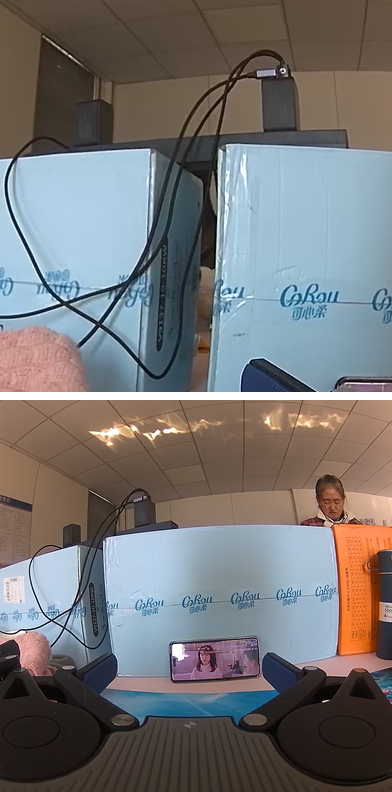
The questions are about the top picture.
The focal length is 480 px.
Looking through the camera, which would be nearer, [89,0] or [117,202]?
[117,202]

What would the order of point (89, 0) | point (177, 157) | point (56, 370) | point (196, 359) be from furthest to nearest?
point (89, 0) > point (196, 359) > point (177, 157) > point (56, 370)

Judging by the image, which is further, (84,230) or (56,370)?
(84,230)

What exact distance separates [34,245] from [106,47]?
143.82 inches

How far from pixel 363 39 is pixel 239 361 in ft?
12.07

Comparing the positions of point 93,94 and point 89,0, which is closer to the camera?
point 89,0

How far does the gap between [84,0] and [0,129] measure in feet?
3.57

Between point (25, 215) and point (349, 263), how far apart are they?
0.34 meters

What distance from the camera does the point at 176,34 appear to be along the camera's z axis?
12.026 feet

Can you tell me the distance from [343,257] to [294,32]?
3474 mm

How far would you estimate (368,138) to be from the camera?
13.152 ft

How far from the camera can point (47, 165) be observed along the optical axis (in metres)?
0.50

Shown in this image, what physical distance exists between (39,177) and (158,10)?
3.10 m

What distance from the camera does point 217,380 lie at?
417 millimetres

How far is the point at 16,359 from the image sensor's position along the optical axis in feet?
1.06

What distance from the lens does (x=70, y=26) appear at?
11.332ft

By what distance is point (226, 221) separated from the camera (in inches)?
17.25

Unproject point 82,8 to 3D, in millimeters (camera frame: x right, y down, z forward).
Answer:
(-760, -1383, 3209)

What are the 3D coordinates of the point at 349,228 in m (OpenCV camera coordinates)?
(0.144, 0.026, 0.428)

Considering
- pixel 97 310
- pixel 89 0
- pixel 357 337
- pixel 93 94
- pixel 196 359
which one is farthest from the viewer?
pixel 93 94

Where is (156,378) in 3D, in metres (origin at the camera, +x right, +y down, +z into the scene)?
(-0.034, 0.176, 0.435)

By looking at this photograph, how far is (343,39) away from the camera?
358.7 cm

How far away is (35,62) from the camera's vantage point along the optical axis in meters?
3.45
